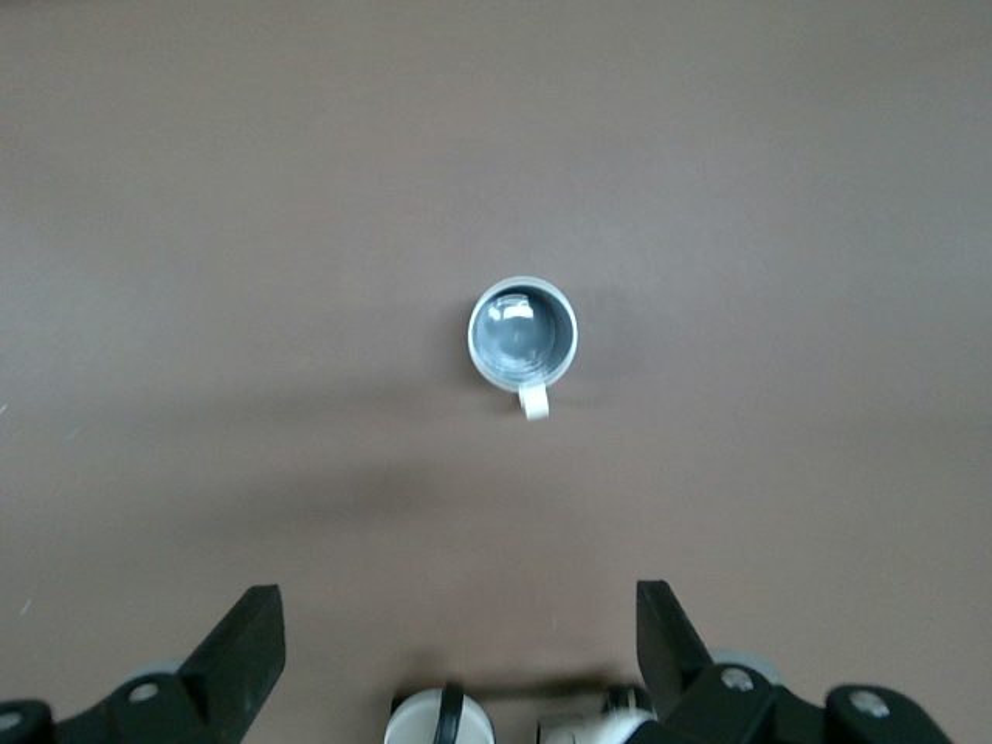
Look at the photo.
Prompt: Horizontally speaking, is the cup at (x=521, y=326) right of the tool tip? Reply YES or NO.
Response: YES

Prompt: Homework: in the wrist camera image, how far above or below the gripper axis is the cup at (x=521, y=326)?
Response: Looks like 6 centimetres up.

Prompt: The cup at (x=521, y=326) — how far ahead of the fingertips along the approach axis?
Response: Roughly 36 centimetres ahead of the tips.

